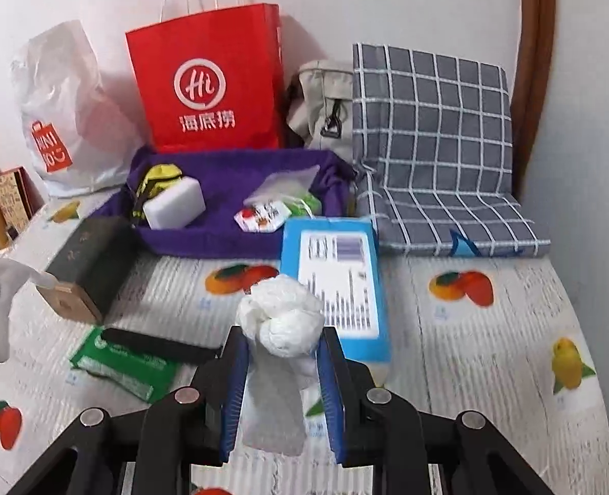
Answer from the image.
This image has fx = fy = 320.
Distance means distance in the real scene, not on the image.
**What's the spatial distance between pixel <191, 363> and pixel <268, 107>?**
About 0.379 m apart.

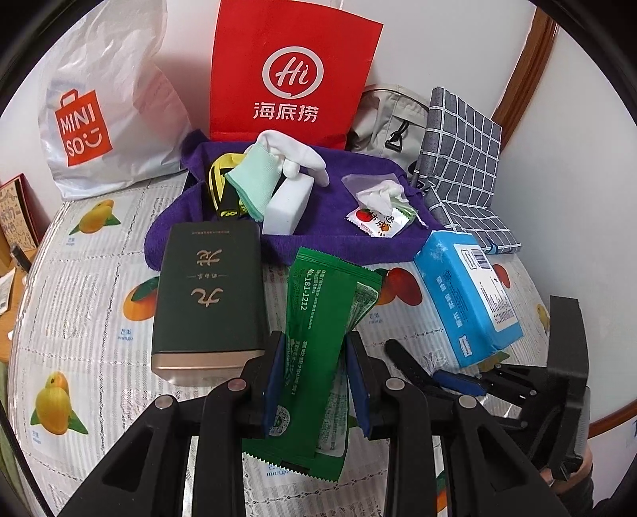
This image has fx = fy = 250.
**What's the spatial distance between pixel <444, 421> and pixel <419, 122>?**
About 0.452 m apart.

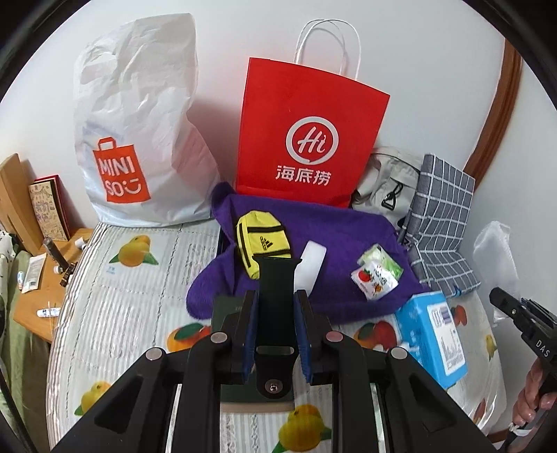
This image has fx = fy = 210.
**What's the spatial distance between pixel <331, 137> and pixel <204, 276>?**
About 0.277 m apart.

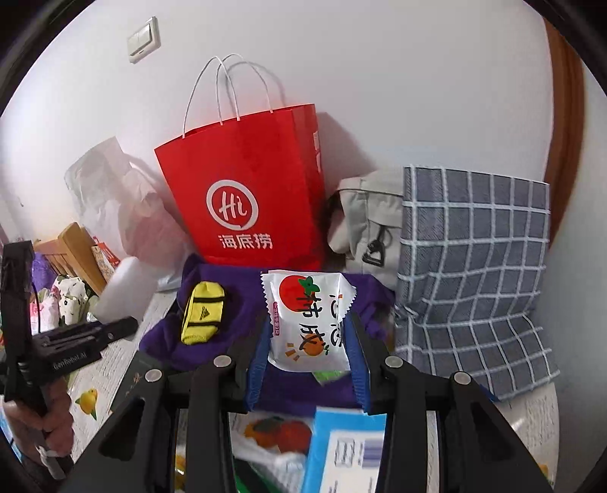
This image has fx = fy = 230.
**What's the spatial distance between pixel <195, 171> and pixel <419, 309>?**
About 0.363 m apart.

